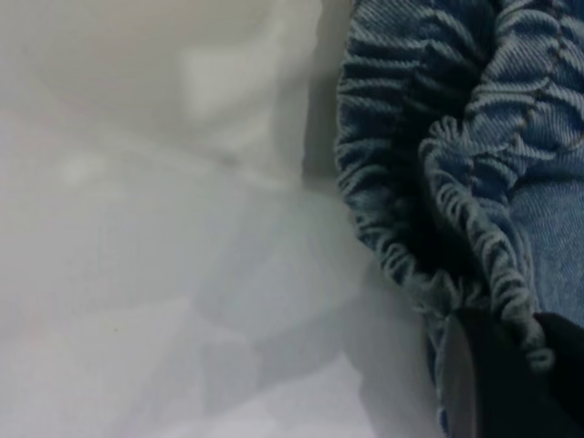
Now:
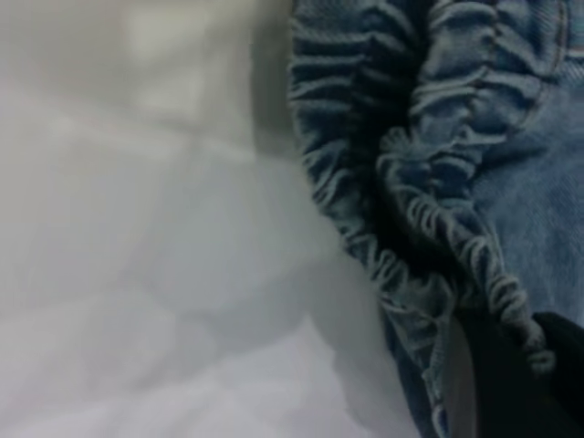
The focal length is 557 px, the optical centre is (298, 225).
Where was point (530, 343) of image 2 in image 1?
on the gripper
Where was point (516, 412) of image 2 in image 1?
on the gripper
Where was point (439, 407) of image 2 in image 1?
on the gripper
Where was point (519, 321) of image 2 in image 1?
on the gripper
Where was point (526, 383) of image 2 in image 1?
on the gripper
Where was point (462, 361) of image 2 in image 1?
on the gripper
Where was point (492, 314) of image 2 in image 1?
on the gripper
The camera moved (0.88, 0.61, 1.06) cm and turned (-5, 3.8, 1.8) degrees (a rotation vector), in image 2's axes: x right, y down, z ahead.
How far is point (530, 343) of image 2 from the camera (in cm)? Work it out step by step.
Same point in image 1: it moves with the camera, so can't triangulate
Depth by eye ~ 10.8 cm
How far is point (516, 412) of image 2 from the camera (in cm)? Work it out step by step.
Same point in image 1: it moves with the camera, so can't triangulate
Depth by eye ~ 8.5 cm
